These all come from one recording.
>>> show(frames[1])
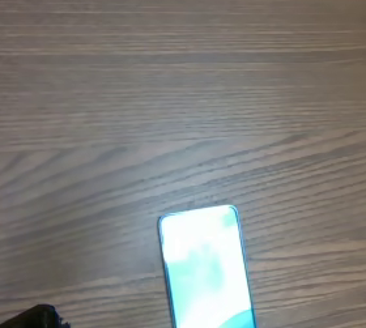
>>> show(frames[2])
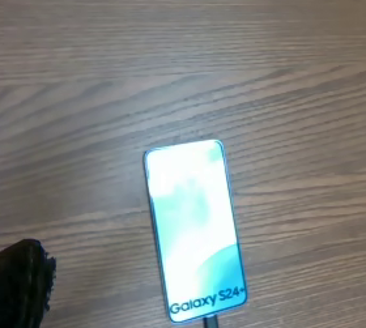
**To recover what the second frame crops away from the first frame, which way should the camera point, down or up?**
up

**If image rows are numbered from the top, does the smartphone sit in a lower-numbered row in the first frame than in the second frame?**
no

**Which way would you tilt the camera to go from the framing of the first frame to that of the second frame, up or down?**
down

